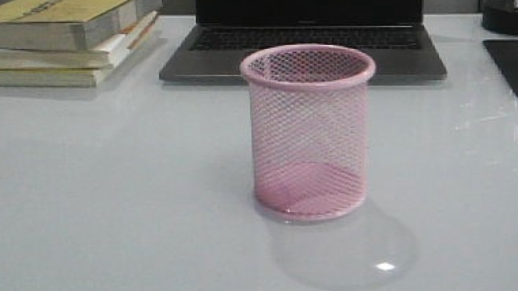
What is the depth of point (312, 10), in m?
0.884
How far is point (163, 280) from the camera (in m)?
0.395
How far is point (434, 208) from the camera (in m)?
0.471
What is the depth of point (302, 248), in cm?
42.6
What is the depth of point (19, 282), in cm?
39.4
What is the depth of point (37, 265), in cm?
41.1
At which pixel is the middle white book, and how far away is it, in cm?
(101, 56), 69.7 cm
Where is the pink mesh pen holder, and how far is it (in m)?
(309, 98), 0.413 m
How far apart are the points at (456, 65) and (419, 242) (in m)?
0.378
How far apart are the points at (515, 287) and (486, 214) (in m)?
0.083
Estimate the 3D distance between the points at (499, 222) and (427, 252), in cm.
6.5
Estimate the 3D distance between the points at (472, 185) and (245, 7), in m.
0.485
